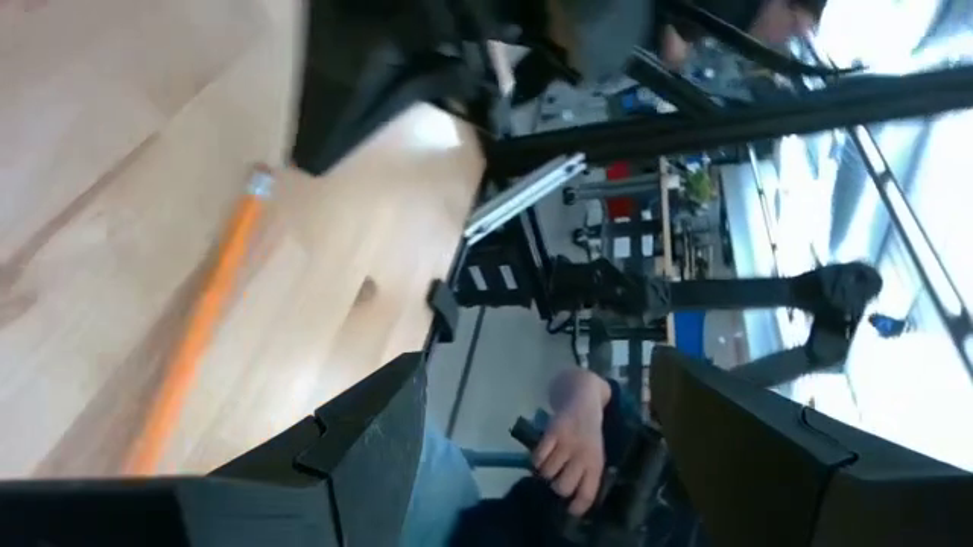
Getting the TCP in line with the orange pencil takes 138 millimetres to the left and 68 millimetres down.
